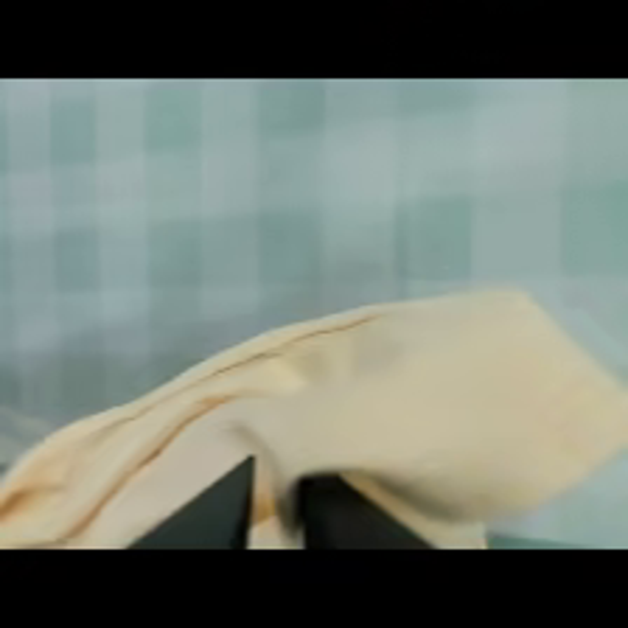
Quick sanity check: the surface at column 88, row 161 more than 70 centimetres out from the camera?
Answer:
No
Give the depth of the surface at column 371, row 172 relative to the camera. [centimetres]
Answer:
Approximately 33.7 centimetres
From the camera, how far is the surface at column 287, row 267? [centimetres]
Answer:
Approximately 35.9 centimetres
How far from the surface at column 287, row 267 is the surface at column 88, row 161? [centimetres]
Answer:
Approximately 15.6 centimetres
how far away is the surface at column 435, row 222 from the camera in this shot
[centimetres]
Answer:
Approximately 32.3 centimetres
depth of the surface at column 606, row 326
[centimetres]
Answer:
Approximately 29.2 centimetres
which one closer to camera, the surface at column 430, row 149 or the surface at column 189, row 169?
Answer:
The surface at column 430, row 149
